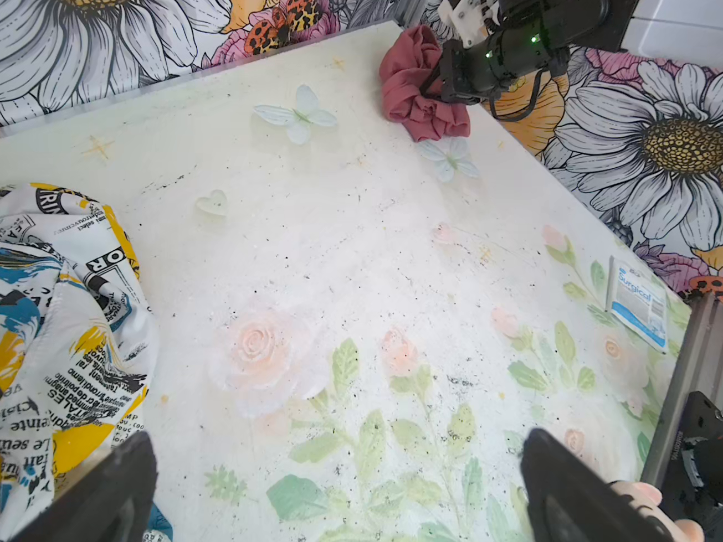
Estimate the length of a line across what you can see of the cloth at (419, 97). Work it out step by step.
Real span ≈ 15.6 cm
Opposite edges: (396, 42), (437, 139)
Apparent span = √((437 - 396)² + (139 - 42)²) = 105 px
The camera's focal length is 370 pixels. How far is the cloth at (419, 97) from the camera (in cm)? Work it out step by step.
Depth = focal length · real span / apparent span = 370 · 15.6 / 105 = 55.0 cm
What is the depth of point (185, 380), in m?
0.333
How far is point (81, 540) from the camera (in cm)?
6.9
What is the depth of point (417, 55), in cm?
57.3
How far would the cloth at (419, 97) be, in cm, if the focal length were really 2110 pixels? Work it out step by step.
Depth = focal length · real span / apparent span = 2110 · 15.6 / 105 = 313.5 cm
